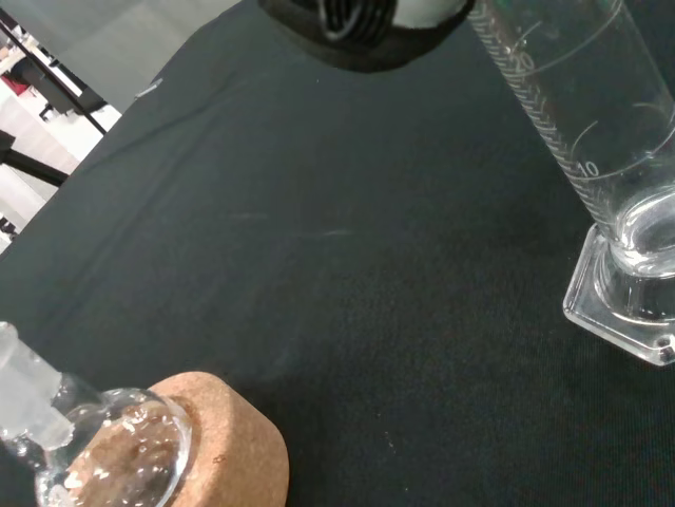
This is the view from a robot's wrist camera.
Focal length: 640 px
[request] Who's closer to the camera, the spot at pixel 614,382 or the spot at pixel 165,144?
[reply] spot at pixel 614,382
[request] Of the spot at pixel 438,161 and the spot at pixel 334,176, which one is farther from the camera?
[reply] spot at pixel 334,176
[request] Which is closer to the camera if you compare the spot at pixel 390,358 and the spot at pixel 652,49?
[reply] spot at pixel 390,358
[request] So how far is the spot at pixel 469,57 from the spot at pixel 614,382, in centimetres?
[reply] 22.9
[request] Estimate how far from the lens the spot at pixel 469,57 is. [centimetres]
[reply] 34.8
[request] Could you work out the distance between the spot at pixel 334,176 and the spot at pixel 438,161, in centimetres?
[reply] 6.9
